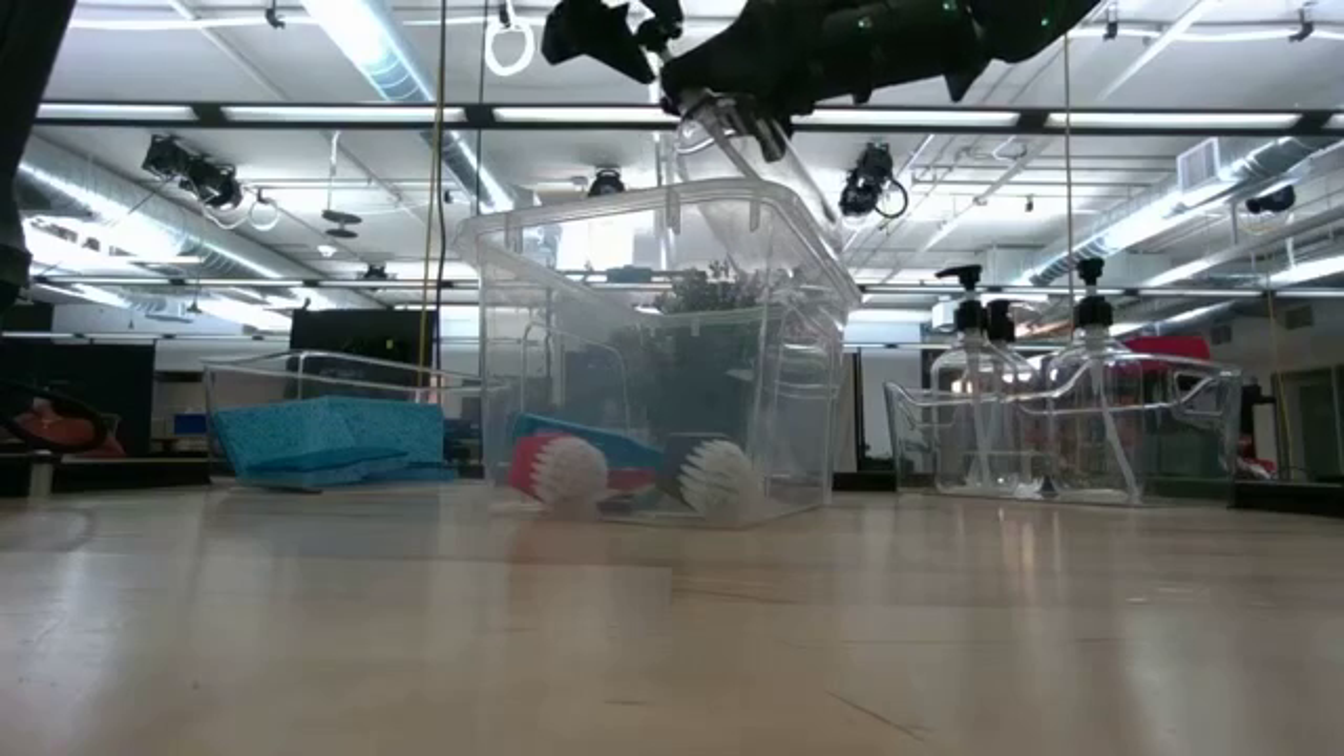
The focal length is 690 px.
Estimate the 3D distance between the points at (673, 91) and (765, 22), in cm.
8.7
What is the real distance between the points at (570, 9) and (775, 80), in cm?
16.0
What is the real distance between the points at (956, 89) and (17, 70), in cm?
58.6
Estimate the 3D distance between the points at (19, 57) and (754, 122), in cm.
45.0
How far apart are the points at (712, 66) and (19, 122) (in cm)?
42.2
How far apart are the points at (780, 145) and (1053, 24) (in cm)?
19.6
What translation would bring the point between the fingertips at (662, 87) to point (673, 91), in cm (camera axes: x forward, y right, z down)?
1.4, 0.7, -0.3
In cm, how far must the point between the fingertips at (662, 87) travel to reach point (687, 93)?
2.3
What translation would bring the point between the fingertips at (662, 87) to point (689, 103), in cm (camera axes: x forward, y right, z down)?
1.3, 1.9, 0.6
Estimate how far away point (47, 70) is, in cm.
41.9
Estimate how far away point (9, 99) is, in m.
0.398
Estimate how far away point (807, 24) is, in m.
0.391
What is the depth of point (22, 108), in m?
0.408
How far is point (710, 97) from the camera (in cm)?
49.5
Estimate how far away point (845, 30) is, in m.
0.451
